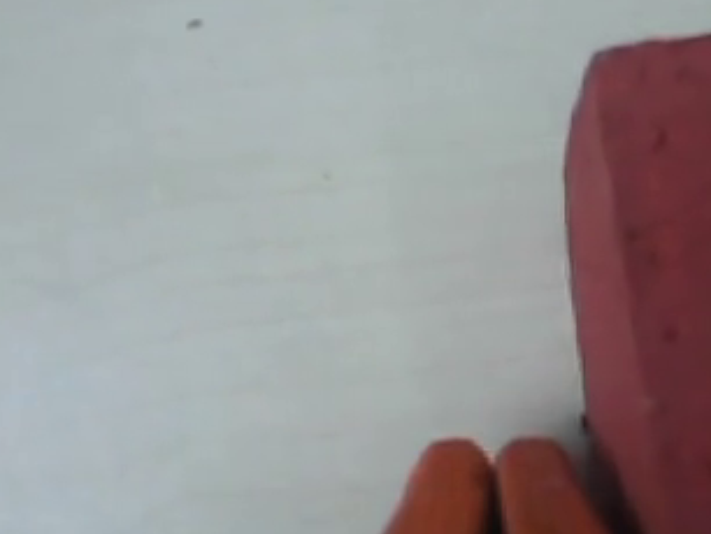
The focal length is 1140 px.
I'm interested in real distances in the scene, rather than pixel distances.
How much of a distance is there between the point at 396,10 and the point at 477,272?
0.04 m

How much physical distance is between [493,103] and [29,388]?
0.222 ft

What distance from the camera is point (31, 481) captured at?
0.14 meters

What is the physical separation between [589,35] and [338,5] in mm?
33

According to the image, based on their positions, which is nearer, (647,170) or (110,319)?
(647,170)

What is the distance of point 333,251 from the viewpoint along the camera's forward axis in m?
0.14

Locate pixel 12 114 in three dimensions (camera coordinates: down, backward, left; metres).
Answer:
(-0.020, -0.153, 0.044)

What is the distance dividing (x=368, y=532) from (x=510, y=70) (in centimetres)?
6.0

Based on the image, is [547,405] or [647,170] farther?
[547,405]

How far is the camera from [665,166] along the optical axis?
99mm

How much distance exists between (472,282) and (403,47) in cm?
3.2

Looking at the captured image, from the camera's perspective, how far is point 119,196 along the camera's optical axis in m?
0.15

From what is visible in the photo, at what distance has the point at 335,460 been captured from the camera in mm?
141

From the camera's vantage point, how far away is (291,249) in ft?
0.48

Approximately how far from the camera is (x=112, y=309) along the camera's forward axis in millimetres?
147

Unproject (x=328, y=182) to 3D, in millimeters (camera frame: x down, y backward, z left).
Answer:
(-11, -146, 3)

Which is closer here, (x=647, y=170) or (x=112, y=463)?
(x=647, y=170)

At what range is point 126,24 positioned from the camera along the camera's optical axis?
0.15 meters

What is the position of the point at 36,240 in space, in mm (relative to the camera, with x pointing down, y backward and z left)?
(-3, -150, 40)

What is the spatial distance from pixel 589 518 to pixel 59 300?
0.258 ft

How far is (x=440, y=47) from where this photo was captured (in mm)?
147
